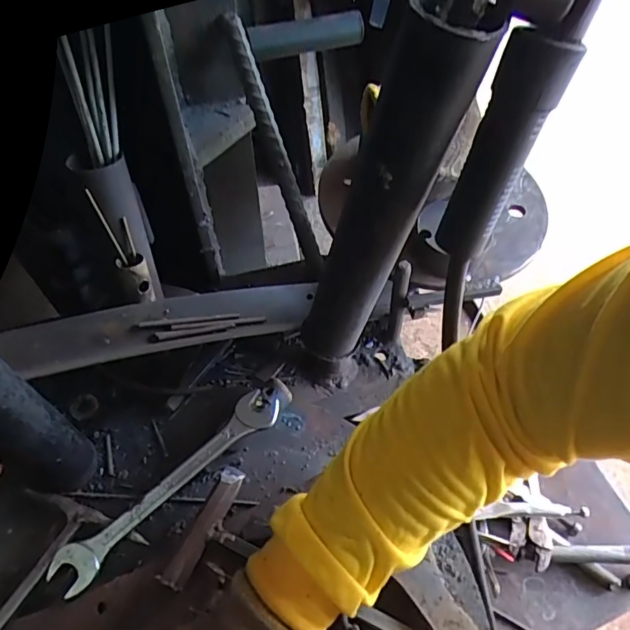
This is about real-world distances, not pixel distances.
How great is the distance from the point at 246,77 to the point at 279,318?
0.236 metres

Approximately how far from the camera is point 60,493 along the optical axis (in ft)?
1.443

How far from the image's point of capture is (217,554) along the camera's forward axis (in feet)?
1.285

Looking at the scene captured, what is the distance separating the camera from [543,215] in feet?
1.750

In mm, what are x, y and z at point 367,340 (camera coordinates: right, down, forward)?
(55, 27, 539)

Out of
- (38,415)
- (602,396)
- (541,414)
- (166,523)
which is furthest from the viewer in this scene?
(166,523)

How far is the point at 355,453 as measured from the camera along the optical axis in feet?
1.069

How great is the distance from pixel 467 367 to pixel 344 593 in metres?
0.151

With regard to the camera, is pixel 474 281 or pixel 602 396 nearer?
pixel 602 396

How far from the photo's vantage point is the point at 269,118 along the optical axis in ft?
1.669

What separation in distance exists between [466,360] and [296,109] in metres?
1.361

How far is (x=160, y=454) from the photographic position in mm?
460

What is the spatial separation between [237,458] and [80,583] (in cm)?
14.8

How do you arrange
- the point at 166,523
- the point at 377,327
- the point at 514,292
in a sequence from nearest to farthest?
the point at 166,523 → the point at 377,327 → the point at 514,292

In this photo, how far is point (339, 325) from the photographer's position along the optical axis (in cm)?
42.8

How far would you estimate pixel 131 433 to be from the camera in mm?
475

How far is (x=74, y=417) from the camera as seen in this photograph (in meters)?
0.494

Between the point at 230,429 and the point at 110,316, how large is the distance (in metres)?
0.148

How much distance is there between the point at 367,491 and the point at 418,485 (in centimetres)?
3.0

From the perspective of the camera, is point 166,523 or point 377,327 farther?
point 377,327

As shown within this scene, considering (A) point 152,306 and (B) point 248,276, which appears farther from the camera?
(B) point 248,276

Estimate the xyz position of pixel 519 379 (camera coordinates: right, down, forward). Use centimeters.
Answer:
(11.1, 3.5, 28.1)

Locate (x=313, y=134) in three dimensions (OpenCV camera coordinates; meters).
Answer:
(-0.003, -0.545, 1.553)
